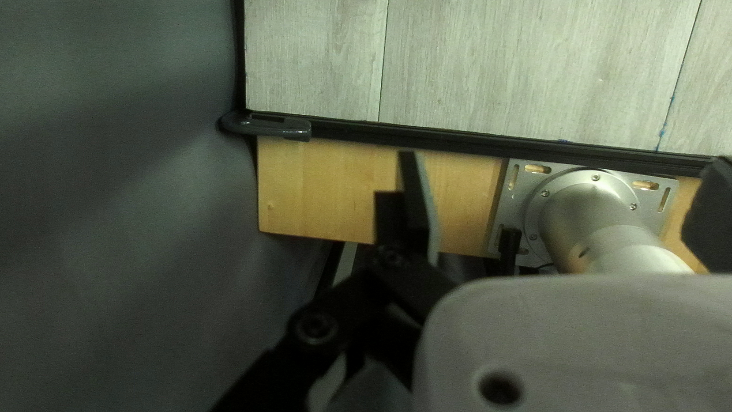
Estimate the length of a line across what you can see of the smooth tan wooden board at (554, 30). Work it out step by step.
Real size ≈ 30.3 cm
Edge pixels: (388, 17), (687, 42)
Size in pixels = √((687 − 388)² + (42 − 17)²) = 300 px
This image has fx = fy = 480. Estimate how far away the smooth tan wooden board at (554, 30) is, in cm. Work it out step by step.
Depth = focal length × real size ÷ size in pixels = 480 × 30.3 ÷ 300 = 48.5 cm
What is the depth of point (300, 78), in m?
0.54
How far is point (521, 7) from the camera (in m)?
0.48
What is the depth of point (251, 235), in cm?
58.7
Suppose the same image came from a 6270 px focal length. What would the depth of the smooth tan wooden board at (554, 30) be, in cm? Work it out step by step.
Depth = focal length × real size ÷ size in pixels = 6270 × 30.3 ÷ 300 = 633.3 cm
